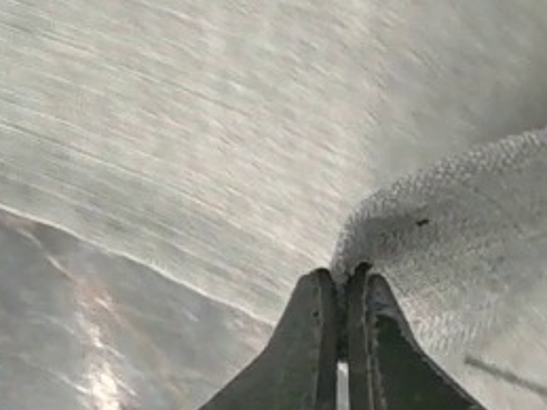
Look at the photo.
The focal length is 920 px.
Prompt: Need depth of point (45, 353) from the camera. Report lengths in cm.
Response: I'd estimate 28.7 cm.

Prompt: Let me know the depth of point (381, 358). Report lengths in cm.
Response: It's about 10.3 cm away.

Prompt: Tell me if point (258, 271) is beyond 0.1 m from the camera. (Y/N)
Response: Y.

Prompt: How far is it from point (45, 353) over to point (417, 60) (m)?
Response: About 0.171 m apart.

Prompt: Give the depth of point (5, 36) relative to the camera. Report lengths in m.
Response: 0.221 m or so.

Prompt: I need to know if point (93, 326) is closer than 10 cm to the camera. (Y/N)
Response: N.

